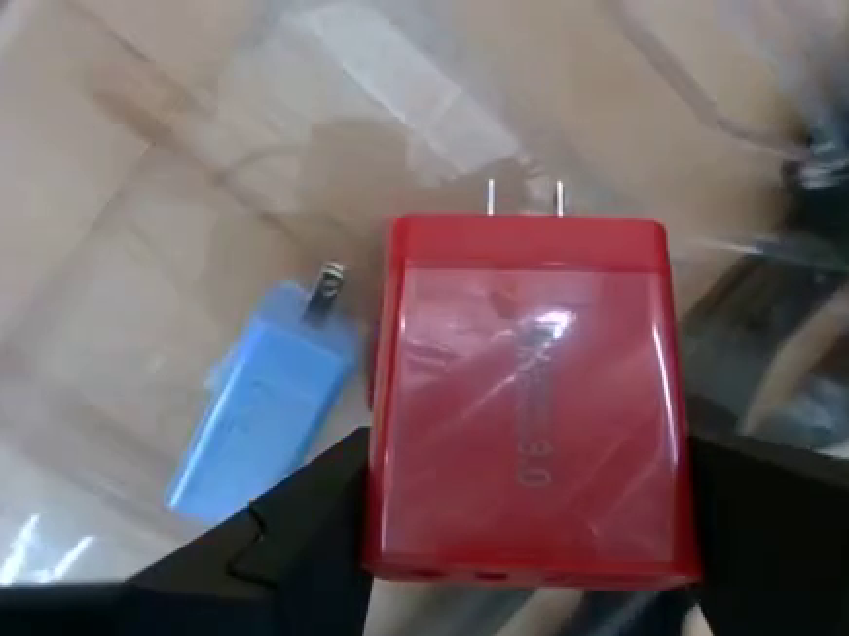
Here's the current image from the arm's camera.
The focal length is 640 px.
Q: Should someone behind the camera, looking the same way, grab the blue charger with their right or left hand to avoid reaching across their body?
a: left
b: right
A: a
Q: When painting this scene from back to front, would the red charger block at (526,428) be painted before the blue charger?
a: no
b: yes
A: a
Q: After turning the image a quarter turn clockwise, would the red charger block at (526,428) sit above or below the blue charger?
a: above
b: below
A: b
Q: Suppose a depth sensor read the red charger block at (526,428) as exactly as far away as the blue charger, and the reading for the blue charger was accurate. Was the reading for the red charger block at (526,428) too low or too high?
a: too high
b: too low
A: a
